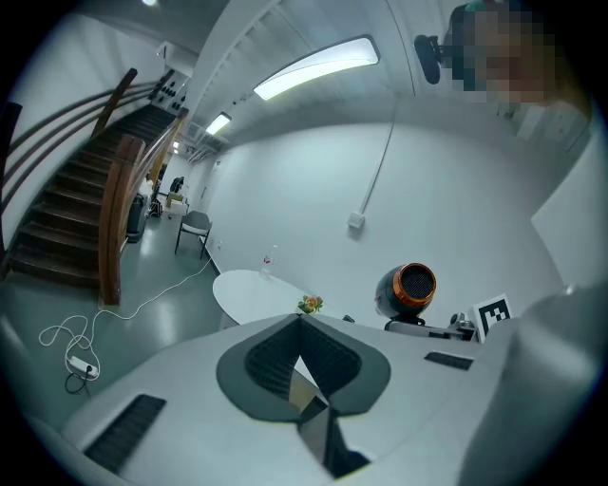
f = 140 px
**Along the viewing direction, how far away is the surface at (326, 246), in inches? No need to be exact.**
39 in

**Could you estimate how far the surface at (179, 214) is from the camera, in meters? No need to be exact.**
3.97 m

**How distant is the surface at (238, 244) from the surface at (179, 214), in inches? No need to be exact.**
166 in

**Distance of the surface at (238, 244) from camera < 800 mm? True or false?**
false

